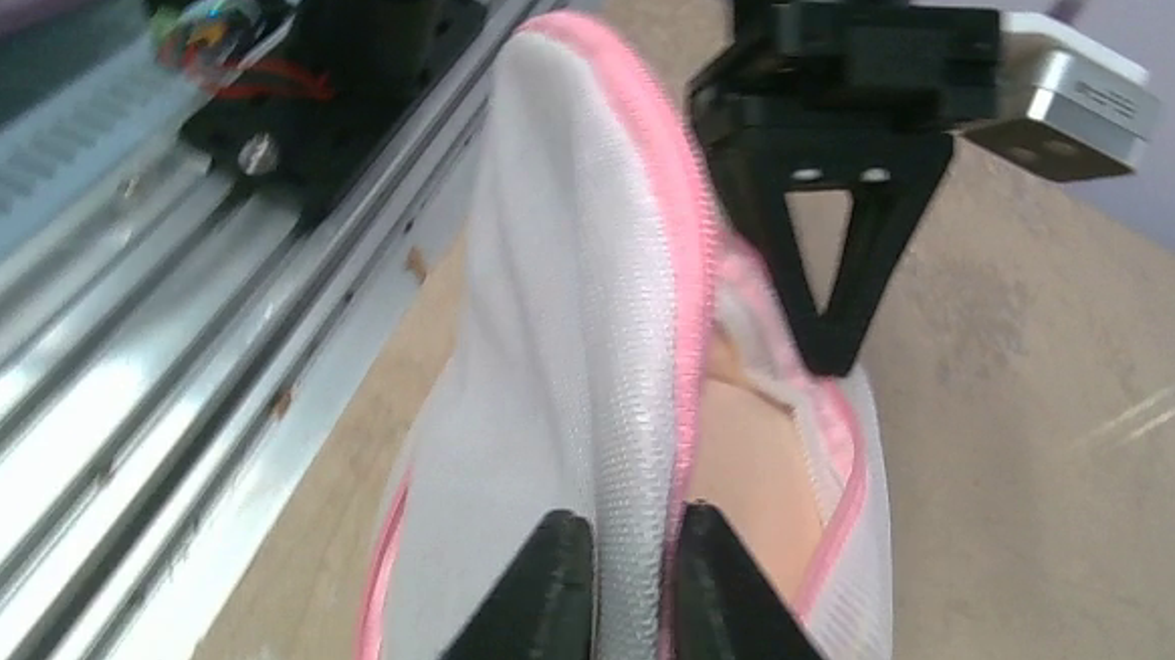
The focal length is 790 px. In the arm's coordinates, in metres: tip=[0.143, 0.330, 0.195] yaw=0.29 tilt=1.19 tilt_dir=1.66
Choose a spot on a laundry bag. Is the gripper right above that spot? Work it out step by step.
Laundry bag: pixel (622, 380)
Spot straight below the gripper: (631, 555)
Offset right in the image ≈ -0.008 m
Offset up in the image ≈ 0.015 m
Image right, in the arm's axes = (cos(yaw), sin(yaw)) = (cos(0.29), sin(0.29)) = (0.958, 0.286)
Image up, in the arm's axes = (-sin(yaw), cos(yaw)) = (-0.286, 0.958)
Move = offset right × image right + offset up × image up = -0.008 × (0.958, 0.286) + 0.015 × (-0.286, 0.958) = (-0.012, 0.012) m
Goal = tip + move = (0.143, 0.330) + (-0.012, 0.012) = (0.131, 0.342) m
Distance to move = √((-0.012)² + 0.012²) = 0.017 m
Lined up (within 0.02 m)? 0.017 < 0.02, so yes
